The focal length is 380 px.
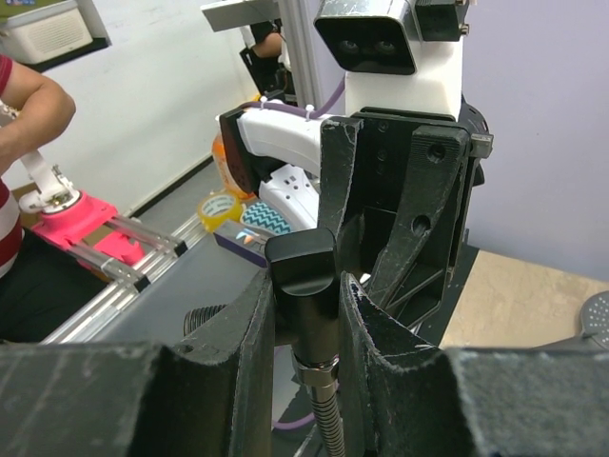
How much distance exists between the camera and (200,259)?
31.09 inches

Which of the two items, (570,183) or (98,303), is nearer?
(570,183)

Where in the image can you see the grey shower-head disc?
(599, 321)

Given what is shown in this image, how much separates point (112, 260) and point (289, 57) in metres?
0.55

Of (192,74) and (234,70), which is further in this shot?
(234,70)

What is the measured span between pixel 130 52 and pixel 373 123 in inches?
91.67

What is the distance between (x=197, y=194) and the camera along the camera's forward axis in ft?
7.91

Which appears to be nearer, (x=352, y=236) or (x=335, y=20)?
(x=335, y=20)

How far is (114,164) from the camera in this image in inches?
83.93

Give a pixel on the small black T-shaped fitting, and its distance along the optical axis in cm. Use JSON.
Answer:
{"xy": [303, 271], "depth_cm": 12.8}

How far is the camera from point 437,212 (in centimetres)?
16.5

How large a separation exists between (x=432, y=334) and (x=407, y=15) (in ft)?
1.68

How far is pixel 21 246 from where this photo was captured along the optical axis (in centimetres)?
91.9

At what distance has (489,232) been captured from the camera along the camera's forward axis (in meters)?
0.70

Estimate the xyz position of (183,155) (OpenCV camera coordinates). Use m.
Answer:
(-0.859, -0.524, 2.490)

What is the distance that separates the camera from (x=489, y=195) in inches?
25.72

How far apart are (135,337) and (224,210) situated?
33.9 cm

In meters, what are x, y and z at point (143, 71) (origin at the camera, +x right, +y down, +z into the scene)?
(-0.968, -0.930, 2.125)

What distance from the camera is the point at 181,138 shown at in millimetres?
2441
